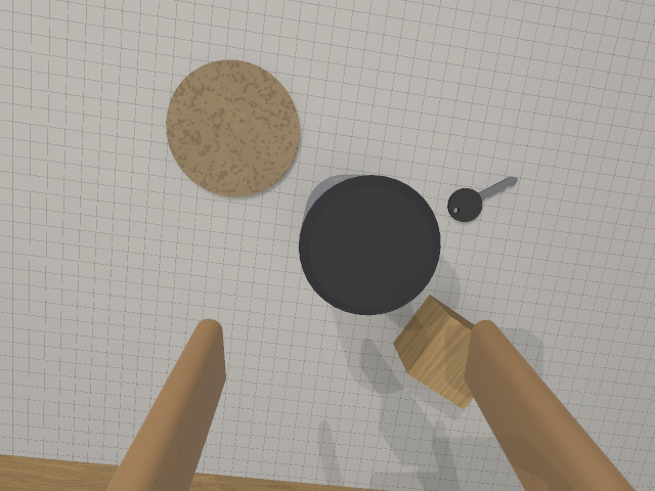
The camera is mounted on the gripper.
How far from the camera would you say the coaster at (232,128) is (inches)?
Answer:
10.1 inches
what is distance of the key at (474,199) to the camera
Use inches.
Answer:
10.7 inches
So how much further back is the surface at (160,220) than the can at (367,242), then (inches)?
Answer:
5.1 inches
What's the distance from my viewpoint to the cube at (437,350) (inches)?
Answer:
9.6 inches
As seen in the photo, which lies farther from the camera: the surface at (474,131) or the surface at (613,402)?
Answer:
the surface at (613,402)
